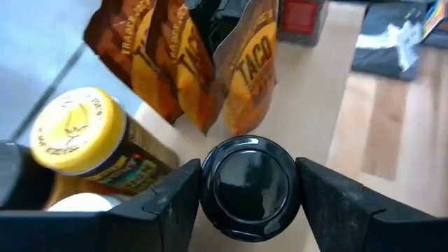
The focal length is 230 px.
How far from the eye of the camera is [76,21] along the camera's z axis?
5.993 feet

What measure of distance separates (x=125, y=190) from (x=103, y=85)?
5.171 ft

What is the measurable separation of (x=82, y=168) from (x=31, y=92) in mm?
1970

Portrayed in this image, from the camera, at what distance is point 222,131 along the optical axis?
0.22 m

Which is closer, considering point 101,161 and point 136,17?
point 101,161

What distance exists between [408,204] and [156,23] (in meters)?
0.37

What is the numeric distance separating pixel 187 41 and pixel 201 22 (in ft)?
0.15

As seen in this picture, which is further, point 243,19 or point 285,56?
point 285,56

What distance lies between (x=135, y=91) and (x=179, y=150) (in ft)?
0.24

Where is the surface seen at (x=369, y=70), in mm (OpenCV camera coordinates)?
(245, -97, 380)

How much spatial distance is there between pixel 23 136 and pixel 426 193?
1.93 meters

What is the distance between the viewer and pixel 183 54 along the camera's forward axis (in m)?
0.15

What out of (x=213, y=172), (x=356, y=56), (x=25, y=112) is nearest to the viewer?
(x=213, y=172)

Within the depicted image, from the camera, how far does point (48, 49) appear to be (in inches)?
68.26

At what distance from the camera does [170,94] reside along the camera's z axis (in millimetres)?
205

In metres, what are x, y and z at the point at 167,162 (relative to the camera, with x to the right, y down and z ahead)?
(-0.048, 0.029, 0.187)

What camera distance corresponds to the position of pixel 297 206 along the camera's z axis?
9.2cm

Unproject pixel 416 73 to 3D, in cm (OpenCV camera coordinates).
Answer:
(31.8, -9.1, 37.2)

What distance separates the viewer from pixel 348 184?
0.241ft

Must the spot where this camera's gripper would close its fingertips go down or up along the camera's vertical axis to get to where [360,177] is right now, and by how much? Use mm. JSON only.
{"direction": "down", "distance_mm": 52}

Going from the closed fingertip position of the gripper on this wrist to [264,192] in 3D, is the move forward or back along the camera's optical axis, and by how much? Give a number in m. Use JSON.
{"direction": "back", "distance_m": 0.019}

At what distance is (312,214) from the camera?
0.288 feet

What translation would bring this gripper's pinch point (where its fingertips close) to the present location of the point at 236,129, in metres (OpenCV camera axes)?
(-0.001, -0.018, 0.083)

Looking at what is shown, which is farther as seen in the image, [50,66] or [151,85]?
[50,66]

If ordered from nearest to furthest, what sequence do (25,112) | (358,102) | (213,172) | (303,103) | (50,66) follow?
1. (213,172)
2. (303,103)
3. (358,102)
4. (25,112)
5. (50,66)

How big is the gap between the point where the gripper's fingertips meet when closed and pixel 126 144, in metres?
0.07

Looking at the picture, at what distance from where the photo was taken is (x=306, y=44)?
24.1 centimetres
